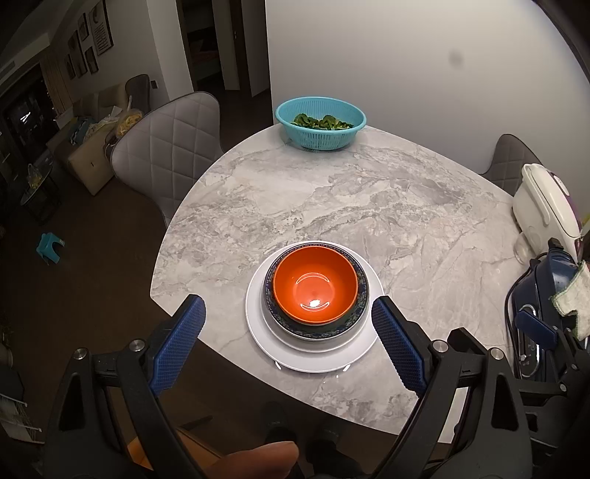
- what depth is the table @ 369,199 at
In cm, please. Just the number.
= 48.7
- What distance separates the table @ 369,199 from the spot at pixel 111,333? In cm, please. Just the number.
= 150.4
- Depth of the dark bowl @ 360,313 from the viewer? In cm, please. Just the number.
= 28.4
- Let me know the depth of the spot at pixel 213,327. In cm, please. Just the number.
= 33.7
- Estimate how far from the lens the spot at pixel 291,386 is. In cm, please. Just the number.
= 28.2
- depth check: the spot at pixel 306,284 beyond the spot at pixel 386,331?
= yes
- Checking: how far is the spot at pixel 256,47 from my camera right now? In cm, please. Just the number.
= 204.4
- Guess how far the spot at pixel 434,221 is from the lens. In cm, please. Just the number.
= 44.8
